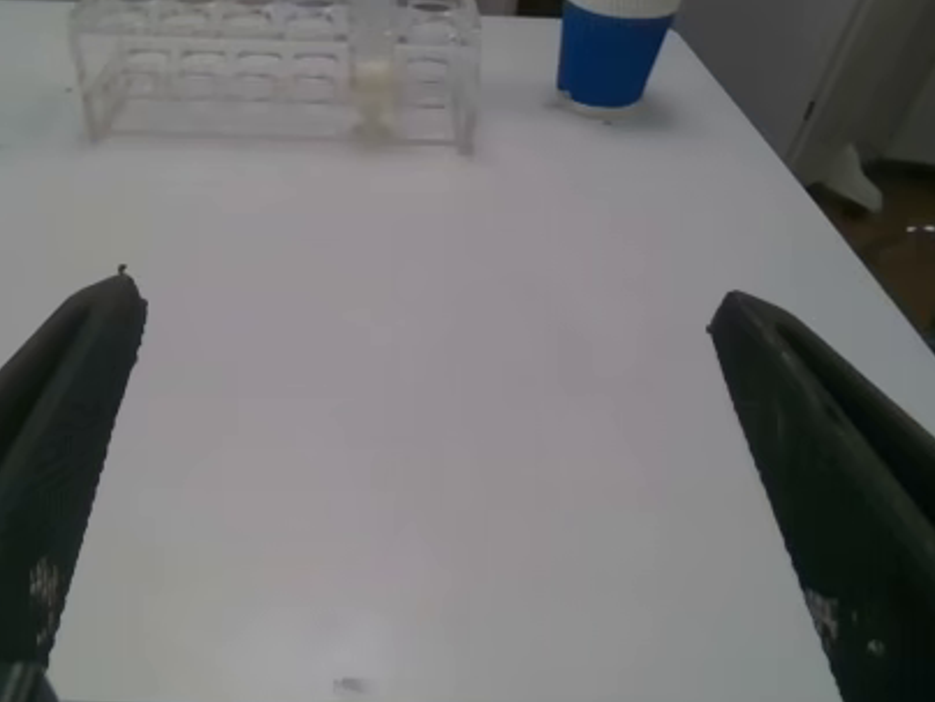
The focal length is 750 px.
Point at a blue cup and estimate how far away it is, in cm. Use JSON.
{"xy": [626, 1], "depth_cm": 45.0}
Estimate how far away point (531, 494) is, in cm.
27.3
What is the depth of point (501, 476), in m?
0.279
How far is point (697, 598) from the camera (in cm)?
24.3
